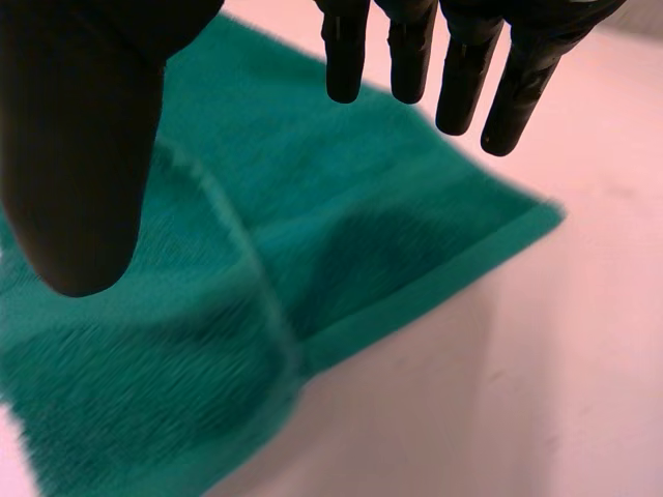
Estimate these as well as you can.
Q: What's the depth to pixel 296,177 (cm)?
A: 27.4 cm
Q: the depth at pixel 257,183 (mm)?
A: 267 mm
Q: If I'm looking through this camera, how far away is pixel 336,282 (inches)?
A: 8.6 in
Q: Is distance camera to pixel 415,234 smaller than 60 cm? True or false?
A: True
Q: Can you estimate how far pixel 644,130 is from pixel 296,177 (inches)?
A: 12.5 in
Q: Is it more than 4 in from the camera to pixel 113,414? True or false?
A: True
